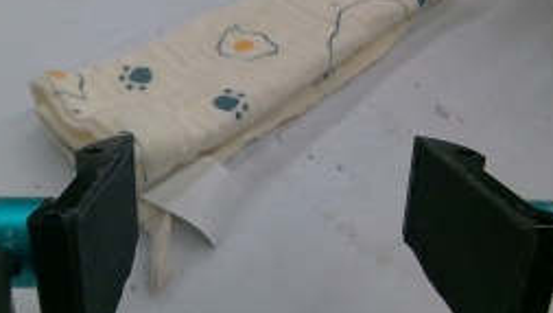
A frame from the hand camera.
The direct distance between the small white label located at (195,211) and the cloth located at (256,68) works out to 73 millimeters.
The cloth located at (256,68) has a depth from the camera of 214 millimeters.
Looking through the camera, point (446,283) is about 92 millimeters away.
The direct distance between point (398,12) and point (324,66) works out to 72 millimeters.
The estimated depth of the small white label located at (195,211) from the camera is 180 millimeters.
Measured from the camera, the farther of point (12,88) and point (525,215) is point (12,88).
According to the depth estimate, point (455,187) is 90 millimeters from the camera.
